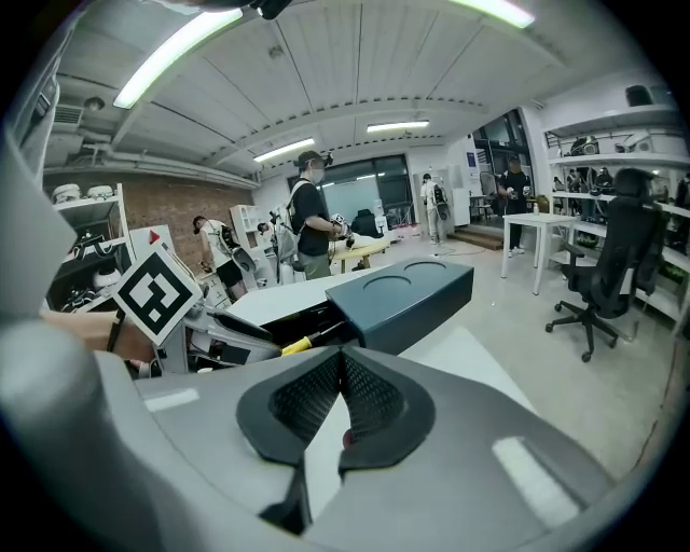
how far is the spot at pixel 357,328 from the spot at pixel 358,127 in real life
The distance is about 409 centimeters.

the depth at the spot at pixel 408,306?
20 centimeters or so.

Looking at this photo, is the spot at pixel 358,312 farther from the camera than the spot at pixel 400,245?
No.

